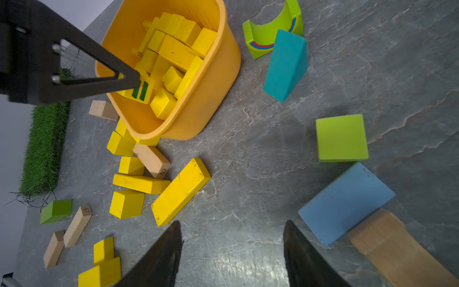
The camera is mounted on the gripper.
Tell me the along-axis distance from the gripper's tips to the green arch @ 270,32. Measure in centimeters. Approximately 15.1 centimeters
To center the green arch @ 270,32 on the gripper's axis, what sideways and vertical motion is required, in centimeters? Right 4.4 centimeters / up 10.7 centimeters
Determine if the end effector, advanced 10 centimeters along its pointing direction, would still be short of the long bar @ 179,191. No
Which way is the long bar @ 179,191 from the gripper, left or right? Left
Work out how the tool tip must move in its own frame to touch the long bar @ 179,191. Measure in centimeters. Left 6.3 centimeters / down 5.4 centimeters / forward 8.7 centimeters
